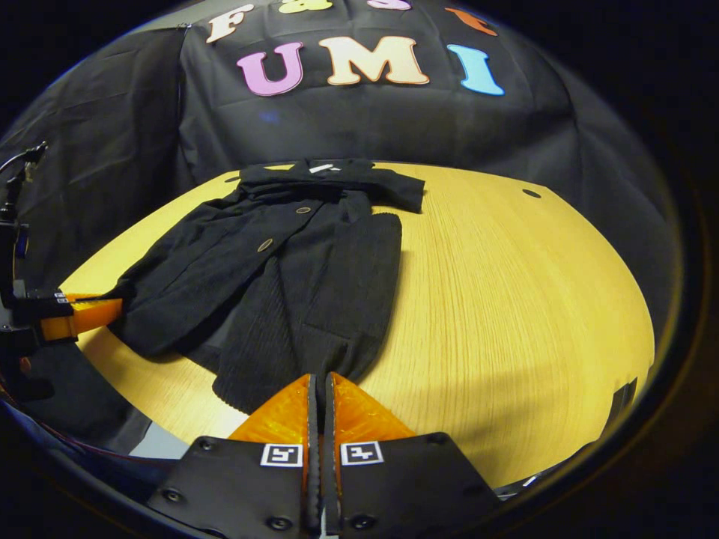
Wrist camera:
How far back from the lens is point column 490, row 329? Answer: ~17.3 centimetres
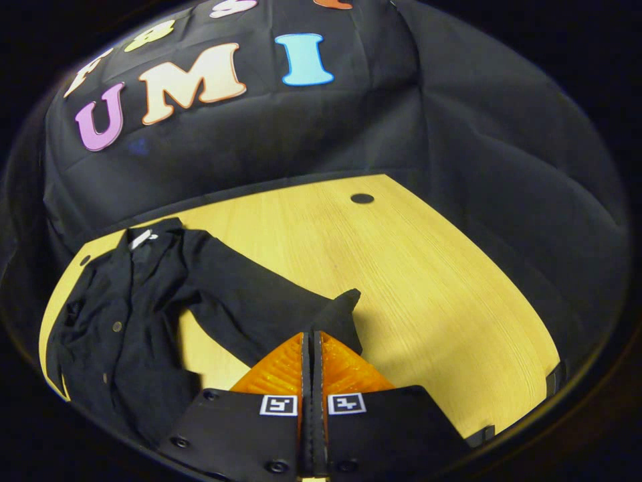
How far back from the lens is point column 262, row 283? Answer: ~28.6 centimetres
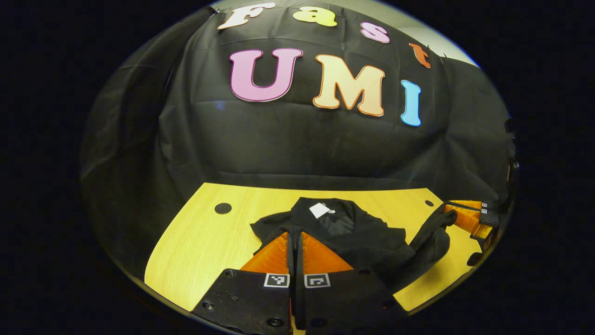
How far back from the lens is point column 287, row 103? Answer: ~51.0 centimetres
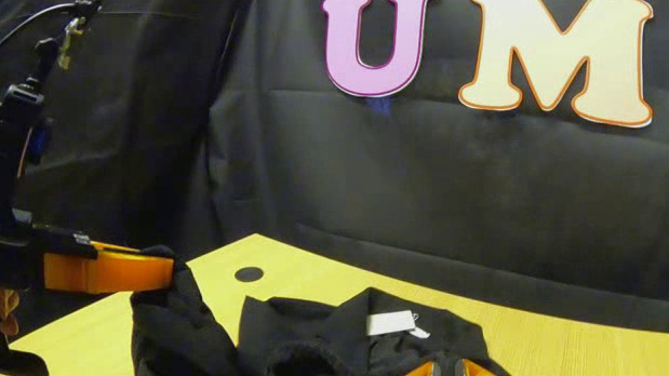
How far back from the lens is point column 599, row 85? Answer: ~46.7 centimetres
